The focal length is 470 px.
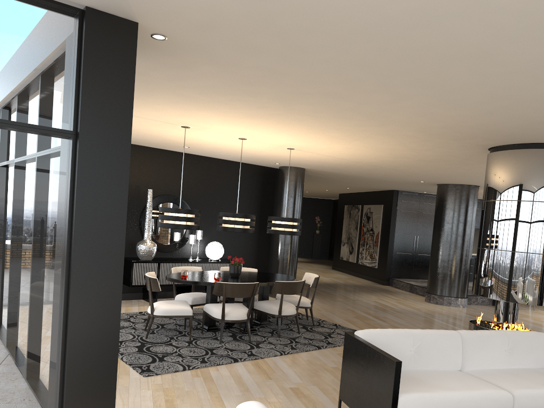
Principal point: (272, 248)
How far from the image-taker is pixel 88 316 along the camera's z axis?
2.78 metres

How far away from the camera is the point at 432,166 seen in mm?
7911

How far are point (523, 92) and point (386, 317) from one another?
5.63m

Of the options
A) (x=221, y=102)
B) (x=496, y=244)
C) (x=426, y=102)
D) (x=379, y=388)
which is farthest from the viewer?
(x=496, y=244)

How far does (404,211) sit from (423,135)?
8214 mm

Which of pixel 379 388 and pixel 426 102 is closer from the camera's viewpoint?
pixel 379 388

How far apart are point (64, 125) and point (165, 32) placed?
85cm

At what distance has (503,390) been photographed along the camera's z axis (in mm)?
3500

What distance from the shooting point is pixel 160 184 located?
849cm

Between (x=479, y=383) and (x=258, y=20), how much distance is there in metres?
3.01

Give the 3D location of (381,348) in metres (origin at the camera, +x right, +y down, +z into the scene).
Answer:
(0.89, 0.81, 3.79)

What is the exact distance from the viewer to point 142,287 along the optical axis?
334 inches

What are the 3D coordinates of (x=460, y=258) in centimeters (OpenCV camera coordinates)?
(421, 22, 1045)

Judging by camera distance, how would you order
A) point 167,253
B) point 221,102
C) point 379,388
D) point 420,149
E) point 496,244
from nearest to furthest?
1. point 379,388
2. point 221,102
3. point 496,244
4. point 420,149
5. point 167,253

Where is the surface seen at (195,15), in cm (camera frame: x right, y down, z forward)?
(-43, -130, 261)

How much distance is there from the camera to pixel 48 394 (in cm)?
280

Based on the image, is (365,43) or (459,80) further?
(459,80)

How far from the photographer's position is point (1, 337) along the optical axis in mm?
2627

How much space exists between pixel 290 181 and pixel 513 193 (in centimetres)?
484

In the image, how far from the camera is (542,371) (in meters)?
4.15

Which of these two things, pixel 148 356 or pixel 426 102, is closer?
pixel 426 102

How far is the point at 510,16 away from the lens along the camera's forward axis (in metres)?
2.33

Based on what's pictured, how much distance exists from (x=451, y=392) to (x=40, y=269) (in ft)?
9.32
